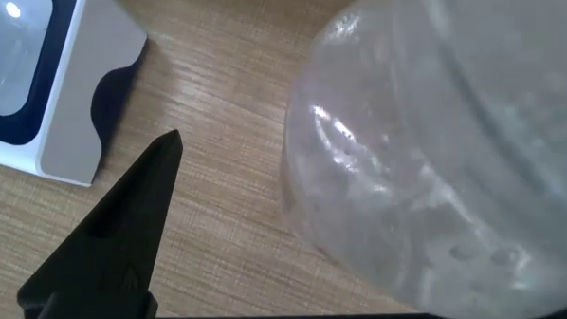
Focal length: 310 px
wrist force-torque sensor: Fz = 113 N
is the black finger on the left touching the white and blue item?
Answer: No, there's a gap between them
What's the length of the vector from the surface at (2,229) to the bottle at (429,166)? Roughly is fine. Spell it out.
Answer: Twenty-eight centimetres
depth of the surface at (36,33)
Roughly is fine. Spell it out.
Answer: Fifteen centimetres
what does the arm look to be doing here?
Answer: Probably reaching for or handling a clear plastic container
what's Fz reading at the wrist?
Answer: 113 N
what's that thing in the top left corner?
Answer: It's a white and dark blue box-like item with rounded edges, only partly in view.
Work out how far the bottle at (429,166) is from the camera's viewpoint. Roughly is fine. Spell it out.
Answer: Twenty centimetres
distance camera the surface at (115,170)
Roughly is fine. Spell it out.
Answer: Twenty centimetres
